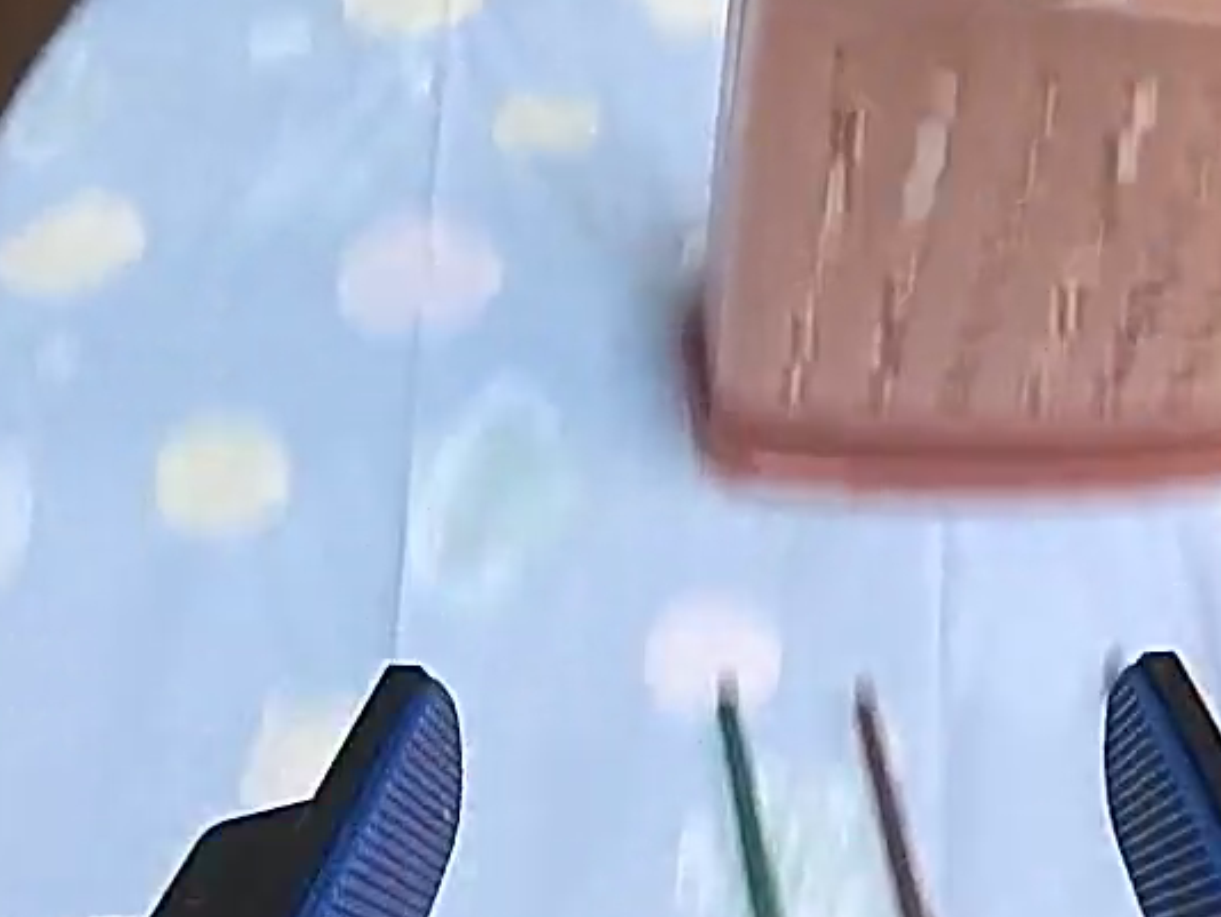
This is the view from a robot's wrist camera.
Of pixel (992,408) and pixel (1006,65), pixel (1006,65) is higher.
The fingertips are 15 cm off the work surface.
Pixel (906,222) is 8 cm above the work surface.
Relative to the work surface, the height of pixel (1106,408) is 3 cm.
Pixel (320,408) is 0 cm above the work surface.
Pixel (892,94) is 11 cm above the work surface.
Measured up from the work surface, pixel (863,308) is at 6 cm.
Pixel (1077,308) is 6 cm above the work surface.
